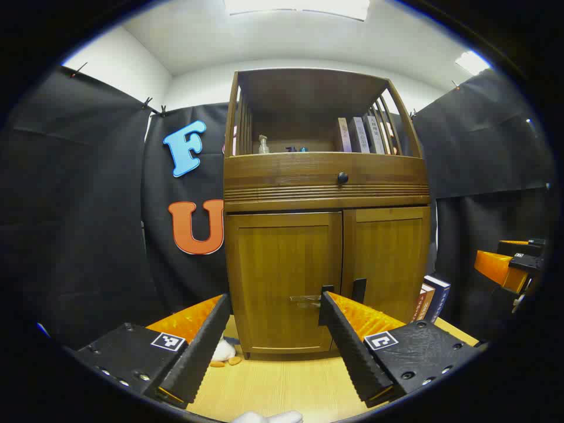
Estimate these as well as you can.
The straight-line distance between the black knob at column 342, row 177 and the spot at column 248, row 257 is 30.4cm.
In this image, the depth of the small dark handle at column 359, row 289 is roughly 41.1cm.
The distance between the camera and the black knob at column 342, row 177 comes out to 41.3cm.
The spot at column 153, row 167 lies at a distance from the small dark handle at column 359, row 289 of about 111.1cm.
